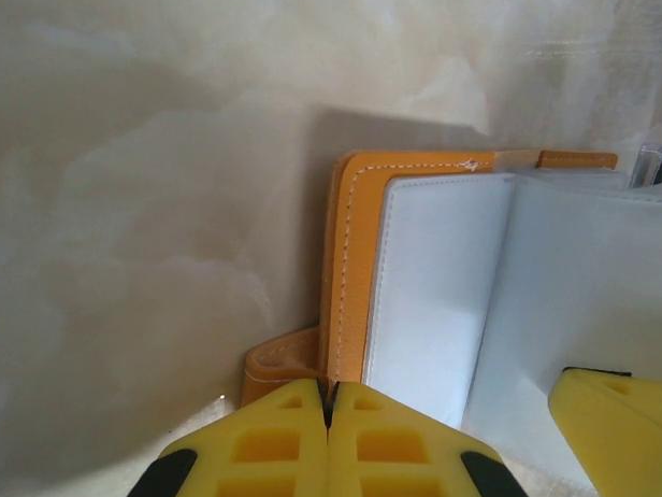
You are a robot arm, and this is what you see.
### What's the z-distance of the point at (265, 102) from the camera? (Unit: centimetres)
about 8.0 cm

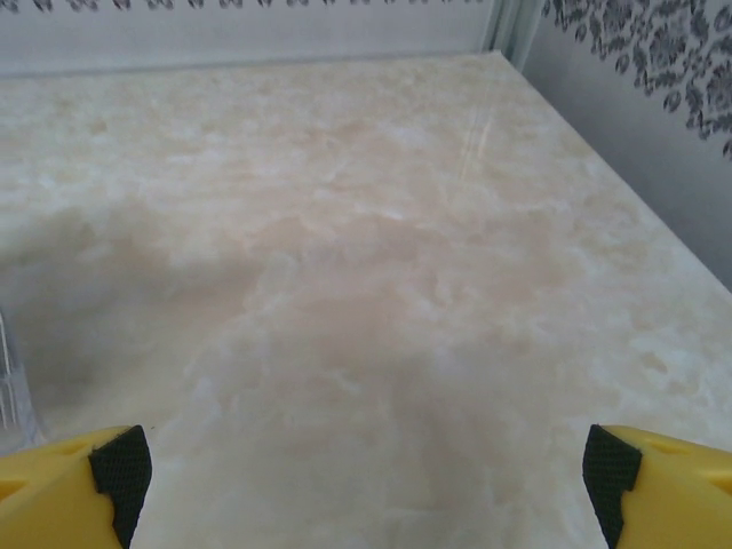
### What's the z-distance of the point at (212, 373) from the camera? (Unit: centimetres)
about 21.0 cm

